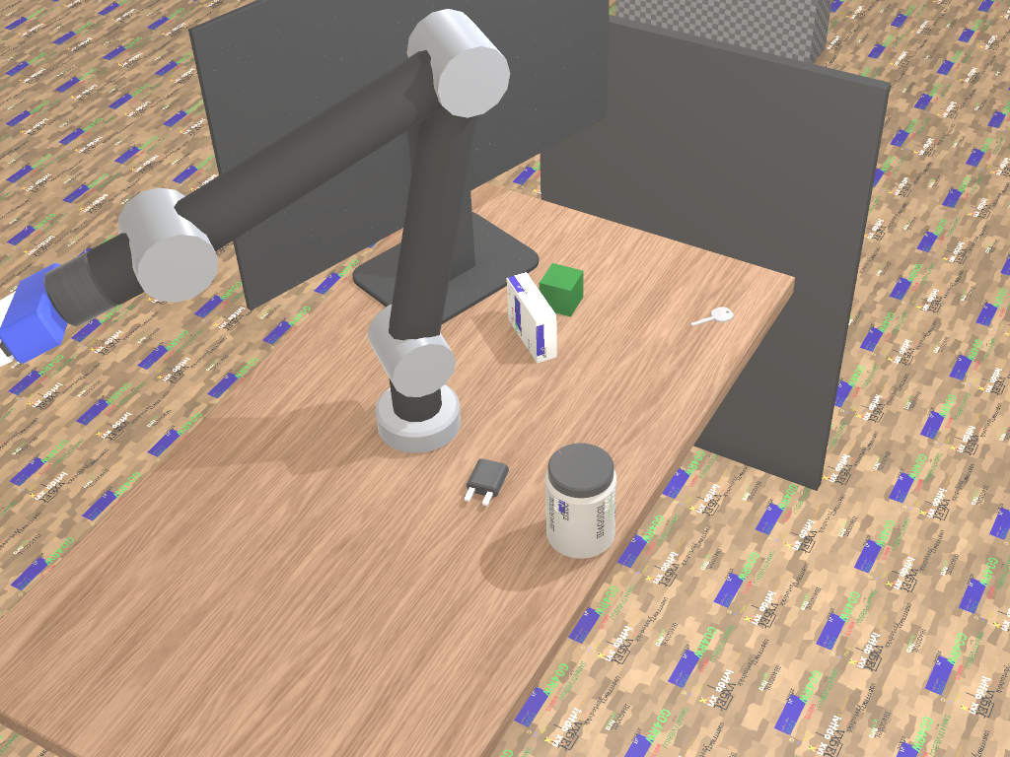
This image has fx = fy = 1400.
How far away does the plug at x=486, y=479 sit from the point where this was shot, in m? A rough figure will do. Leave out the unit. 1.6
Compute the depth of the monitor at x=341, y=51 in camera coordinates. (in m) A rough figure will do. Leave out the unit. 1.6
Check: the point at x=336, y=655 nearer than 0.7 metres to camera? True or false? false
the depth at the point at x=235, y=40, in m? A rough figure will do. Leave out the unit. 1.5
